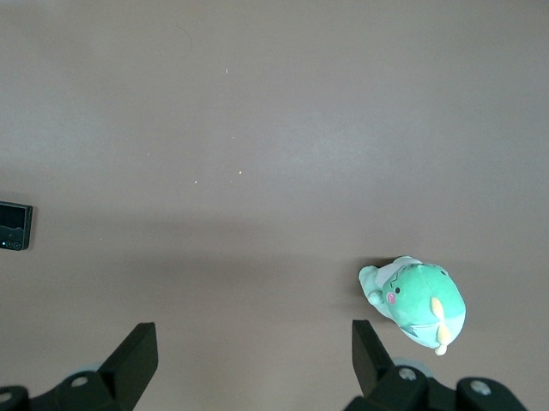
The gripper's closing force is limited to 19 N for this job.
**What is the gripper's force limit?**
19 N

**Give me the range from the camera to pixel column 329, row 89. Measure in cm.**
57.9

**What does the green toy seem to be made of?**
soft plush fabric

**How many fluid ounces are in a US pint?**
There are 16 US fluid ounces in a US pint.

**What's the distance between pixel column 149, row 172 and the phone near column 15, row 226 in cm?**
26.4

**What is the depth value of the phone near column 15, row 226 in cm?**
59.5

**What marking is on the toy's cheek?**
a pink round spot

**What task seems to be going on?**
possibly reaching for a toy

